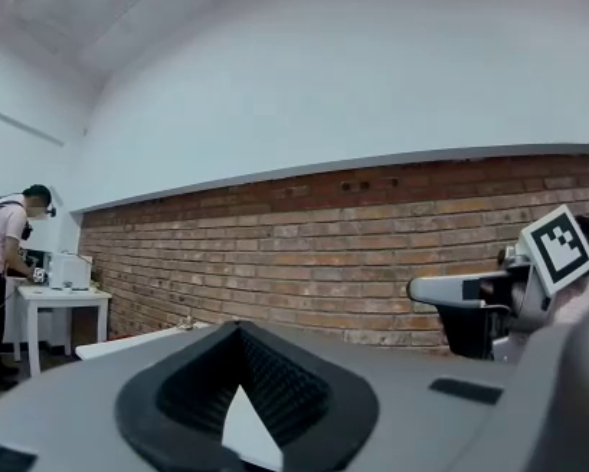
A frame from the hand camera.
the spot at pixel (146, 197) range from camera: 43.4 in
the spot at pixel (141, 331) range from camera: 42.1 in
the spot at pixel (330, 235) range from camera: 35.3 in
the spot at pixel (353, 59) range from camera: 32.1 in
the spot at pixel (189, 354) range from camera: 3.0 in
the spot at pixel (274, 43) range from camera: 37.0 in
